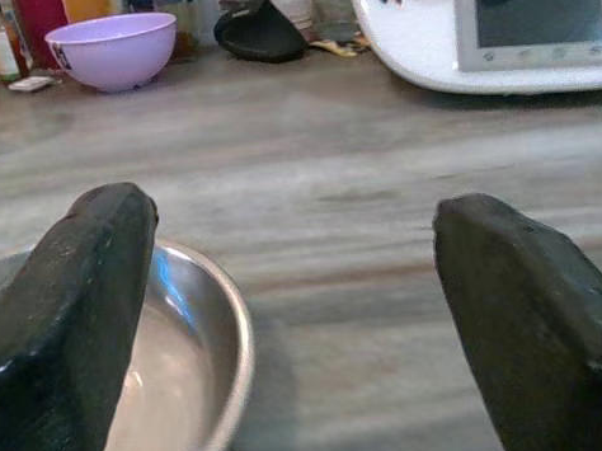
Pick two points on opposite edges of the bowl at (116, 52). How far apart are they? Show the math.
Actual span ≈ 11.5 cm
Edges: (60, 63), (173, 43)
Span in the image = sqrt((173 - 60)^2 + (63 - 43)^2) = 115 px
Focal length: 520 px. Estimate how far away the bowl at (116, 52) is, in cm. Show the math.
Distance from the camera = focal length * actual span / span in the image = 520 * 11.5 / 115 = 52.0 cm
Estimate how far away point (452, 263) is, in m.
0.096
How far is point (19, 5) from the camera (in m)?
0.619
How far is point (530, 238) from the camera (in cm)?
7.7
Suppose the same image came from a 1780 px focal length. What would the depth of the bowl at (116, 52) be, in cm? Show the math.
Distance from the camera = focal length * actual span / span in the image = 1780 * 11.5 / 115 = 178.0 cm
